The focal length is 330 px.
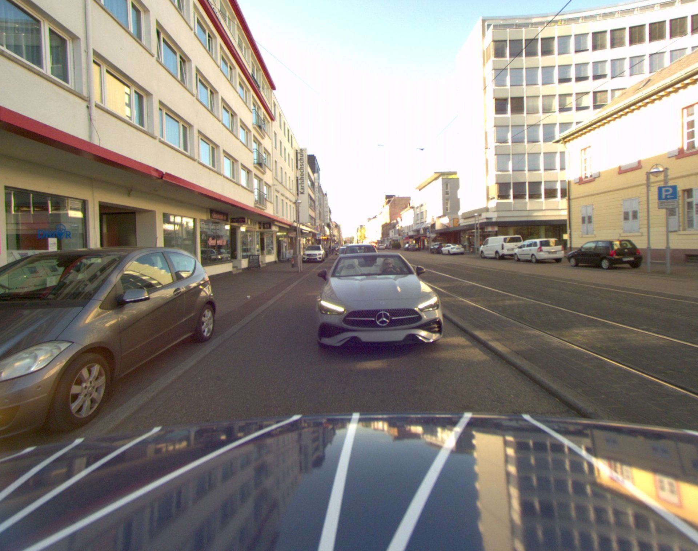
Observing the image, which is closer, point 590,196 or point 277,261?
point 590,196

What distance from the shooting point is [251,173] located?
22698 millimetres

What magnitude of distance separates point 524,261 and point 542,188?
17031mm

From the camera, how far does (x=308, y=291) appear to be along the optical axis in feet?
40.9

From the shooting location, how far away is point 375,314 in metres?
4.38

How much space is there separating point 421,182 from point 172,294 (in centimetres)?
7179

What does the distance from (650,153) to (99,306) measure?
24.3 metres

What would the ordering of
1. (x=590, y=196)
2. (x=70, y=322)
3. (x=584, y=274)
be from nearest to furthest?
(x=70, y=322)
(x=584, y=274)
(x=590, y=196)

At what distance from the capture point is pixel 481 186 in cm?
3923

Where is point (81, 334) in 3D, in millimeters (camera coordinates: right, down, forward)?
(-2440, 527, 3138)

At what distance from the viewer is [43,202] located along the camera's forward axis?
7204mm

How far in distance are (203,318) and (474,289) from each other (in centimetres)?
837

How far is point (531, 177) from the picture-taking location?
35837 millimetres

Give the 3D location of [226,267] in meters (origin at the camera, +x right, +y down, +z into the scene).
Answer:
(-6.46, -0.46, 17.72)

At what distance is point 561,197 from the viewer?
35776 mm

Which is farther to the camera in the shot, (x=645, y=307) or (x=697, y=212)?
(x=697, y=212)

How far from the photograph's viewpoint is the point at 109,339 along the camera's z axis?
3.46 metres

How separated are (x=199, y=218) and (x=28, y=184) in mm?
7799

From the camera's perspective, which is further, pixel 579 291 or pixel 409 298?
pixel 579 291

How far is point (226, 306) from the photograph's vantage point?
9627 mm

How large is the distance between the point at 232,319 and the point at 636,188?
74.1ft

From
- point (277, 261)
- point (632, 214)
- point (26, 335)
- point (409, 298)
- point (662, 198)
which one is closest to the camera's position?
point (26, 335)

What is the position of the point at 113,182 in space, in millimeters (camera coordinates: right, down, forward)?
(-5850, -2341, 8211)
